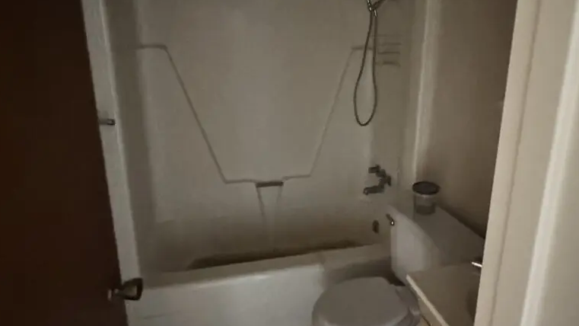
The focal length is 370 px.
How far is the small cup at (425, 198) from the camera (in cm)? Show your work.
Edge pixels: (425, 180), (425, 215)
Real size ≈ 16.9 cm
Apparent size = 215 − 180 = 35 px
Depth = focal length × real size ÷ apparent size = 370 × 16.9 ÷ 35 = 178.7 cm
